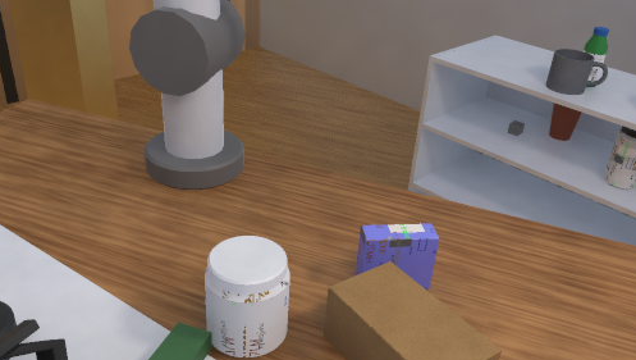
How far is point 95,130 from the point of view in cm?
98.8

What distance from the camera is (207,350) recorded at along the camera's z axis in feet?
1.90

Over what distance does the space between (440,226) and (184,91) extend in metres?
0.38

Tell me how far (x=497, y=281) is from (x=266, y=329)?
11.76 inches

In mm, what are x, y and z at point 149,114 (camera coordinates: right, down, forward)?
(-794, -306, 2835)

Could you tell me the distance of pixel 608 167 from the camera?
1351mm

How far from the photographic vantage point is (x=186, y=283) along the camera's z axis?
67.1cm

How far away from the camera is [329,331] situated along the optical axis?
0.60 metres

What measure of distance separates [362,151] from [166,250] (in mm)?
1968

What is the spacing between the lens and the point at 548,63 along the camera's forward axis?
4.966ft

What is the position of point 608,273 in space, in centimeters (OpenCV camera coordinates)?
(35.5, 11.4, 73.7)

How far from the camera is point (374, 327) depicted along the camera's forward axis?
534 millimetres

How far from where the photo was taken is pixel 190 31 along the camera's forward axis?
2.415 feet
